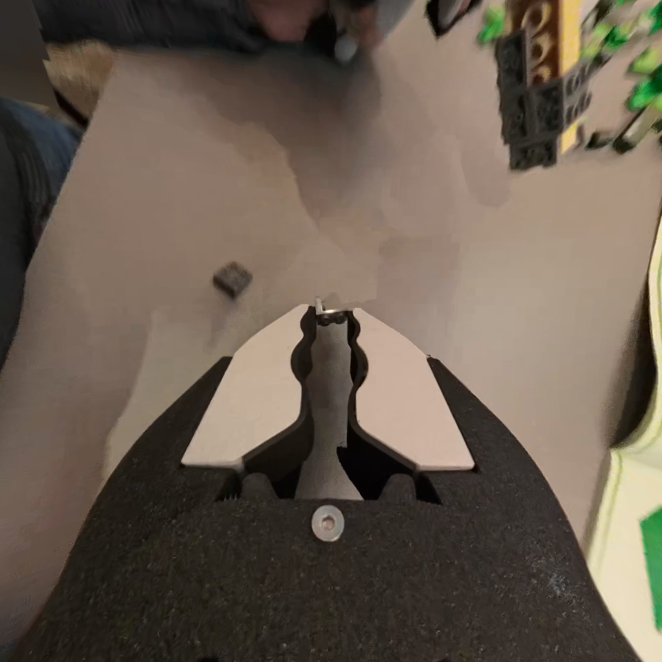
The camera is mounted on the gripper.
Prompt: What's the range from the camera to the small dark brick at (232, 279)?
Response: 16.1 centimeters

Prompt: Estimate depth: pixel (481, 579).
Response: 4.3 centimeters

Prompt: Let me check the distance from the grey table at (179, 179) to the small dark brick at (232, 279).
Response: 7.5 centimeters

